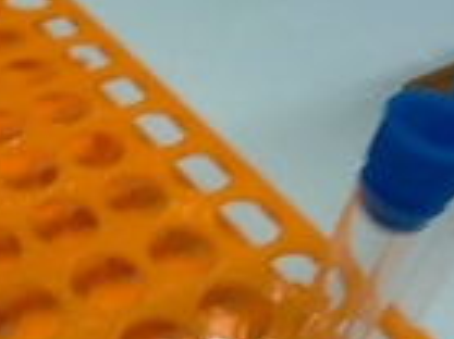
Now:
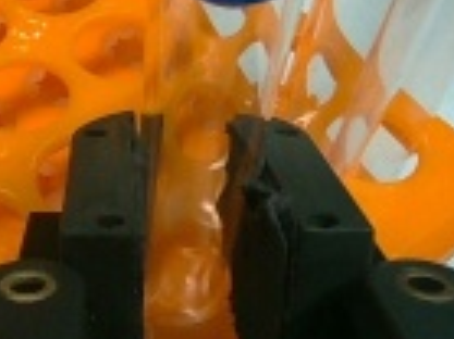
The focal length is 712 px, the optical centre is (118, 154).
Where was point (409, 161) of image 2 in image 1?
out of view
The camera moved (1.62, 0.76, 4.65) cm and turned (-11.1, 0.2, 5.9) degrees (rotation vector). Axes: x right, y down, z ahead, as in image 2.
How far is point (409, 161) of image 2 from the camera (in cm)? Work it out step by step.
In image 1: out of view, so can't triangulate
Estimated depth ≈ 12.6 cm
